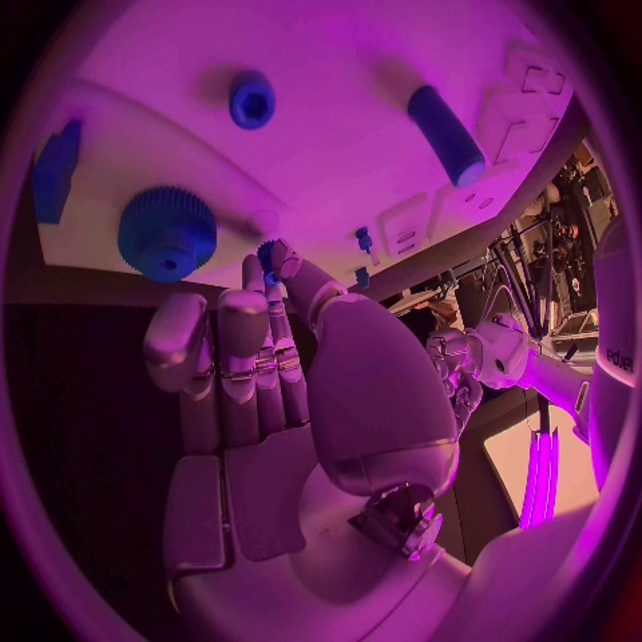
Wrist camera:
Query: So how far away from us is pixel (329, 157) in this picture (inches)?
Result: 3
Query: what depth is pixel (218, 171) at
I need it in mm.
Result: 70
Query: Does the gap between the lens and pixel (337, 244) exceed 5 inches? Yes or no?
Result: Yes
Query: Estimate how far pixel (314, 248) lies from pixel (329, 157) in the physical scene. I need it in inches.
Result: 4
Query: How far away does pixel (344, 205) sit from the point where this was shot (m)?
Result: 0.13
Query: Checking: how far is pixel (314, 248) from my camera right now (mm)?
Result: 177
